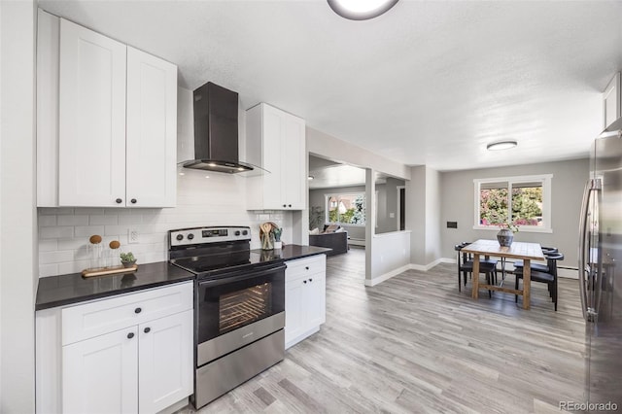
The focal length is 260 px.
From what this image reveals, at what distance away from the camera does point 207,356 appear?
1.82 meters

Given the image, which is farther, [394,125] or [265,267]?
[394,125]

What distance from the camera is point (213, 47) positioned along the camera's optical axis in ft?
5.74

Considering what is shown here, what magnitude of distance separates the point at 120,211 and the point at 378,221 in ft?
25.4

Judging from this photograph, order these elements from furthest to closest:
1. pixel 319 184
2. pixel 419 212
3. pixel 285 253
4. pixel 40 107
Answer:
pixel 319 184 > pixel 419 212 > pixel 285 253 > pixel 40 107

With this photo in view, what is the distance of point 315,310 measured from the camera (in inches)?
109

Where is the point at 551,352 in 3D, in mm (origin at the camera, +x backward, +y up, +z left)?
(-2547, -1444, -2390)

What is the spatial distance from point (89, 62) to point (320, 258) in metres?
2.39

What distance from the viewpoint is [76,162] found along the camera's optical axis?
1541 millimetres

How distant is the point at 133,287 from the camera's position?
151cm

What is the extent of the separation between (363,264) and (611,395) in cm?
531

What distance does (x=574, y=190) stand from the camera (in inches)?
210

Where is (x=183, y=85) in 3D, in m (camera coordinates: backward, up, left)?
(-2.29, 1.09, 1.14)

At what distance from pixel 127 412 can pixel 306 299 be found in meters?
1.56

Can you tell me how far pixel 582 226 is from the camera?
5.46ft

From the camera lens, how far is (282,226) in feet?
10.5

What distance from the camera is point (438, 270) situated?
594cm

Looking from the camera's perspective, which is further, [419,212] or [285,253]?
[419,212]

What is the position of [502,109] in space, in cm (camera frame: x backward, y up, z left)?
(-271, 103, -203)

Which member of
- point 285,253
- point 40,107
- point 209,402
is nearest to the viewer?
point 40,107

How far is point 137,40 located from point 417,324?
3813 mm

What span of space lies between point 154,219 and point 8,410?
1.31 meters

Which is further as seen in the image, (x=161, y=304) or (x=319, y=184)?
(x=319, y=184)
